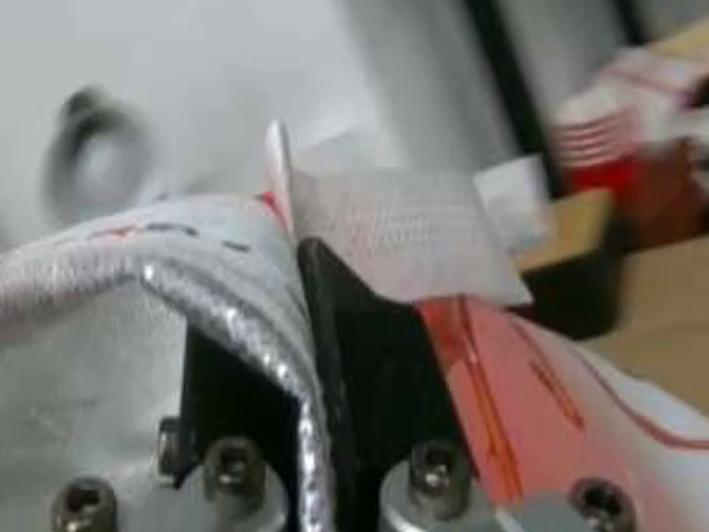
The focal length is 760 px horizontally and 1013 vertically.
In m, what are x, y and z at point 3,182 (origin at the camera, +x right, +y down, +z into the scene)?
(-0.621, -0.110, 1.255)

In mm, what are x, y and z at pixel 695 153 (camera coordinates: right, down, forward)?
(483, -122, 1177)

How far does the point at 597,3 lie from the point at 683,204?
0.390 metres

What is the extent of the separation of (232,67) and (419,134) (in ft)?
0.790

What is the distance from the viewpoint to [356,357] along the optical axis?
0.115 meters

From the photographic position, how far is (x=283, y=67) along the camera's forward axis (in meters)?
0.912

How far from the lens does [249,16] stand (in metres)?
0.900

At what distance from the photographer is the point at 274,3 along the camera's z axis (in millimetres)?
879

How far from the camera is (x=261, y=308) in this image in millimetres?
115

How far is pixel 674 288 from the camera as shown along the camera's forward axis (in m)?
0.822

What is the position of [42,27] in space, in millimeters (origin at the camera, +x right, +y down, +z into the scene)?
(-460, -264, 1052)

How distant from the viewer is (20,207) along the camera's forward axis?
1269 mm

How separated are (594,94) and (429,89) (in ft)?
1.408

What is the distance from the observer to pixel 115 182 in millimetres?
752

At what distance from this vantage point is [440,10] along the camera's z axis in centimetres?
100.3
